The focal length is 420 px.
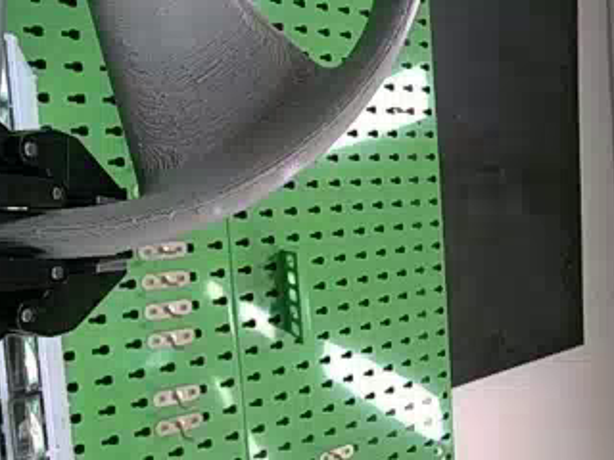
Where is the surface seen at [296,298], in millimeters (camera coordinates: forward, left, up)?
(728, 19, -120)

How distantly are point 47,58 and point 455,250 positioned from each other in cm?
93.4

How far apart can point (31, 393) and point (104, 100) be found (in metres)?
0.44

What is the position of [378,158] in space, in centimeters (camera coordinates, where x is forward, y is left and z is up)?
(87.2, -14.9, 15.0)

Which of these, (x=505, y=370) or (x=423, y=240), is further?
(x=505, y=370)

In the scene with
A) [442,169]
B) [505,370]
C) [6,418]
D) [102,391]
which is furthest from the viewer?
[505,370]

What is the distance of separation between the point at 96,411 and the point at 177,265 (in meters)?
0.26

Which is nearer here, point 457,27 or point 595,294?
point 457,27

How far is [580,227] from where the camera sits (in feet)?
4.17

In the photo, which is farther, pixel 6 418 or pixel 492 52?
pixel 492 52

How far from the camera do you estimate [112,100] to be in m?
0.65

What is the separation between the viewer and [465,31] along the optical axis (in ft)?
3.45

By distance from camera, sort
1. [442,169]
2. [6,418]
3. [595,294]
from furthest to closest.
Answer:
[595,294] → [442,169] → [6,418]

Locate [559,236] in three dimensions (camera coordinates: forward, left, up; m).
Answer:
(1.227, -0.737, -0.020)

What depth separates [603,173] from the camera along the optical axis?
1.32 m

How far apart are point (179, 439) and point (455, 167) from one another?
858 mm

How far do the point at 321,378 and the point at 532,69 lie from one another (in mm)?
1015

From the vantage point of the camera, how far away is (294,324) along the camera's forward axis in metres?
0.73

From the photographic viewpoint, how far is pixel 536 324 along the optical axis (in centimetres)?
118.9

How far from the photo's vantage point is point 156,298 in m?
0.68

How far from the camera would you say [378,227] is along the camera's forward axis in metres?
0.87

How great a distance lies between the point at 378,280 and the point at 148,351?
18.26 inches

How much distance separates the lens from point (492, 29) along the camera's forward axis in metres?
1.09
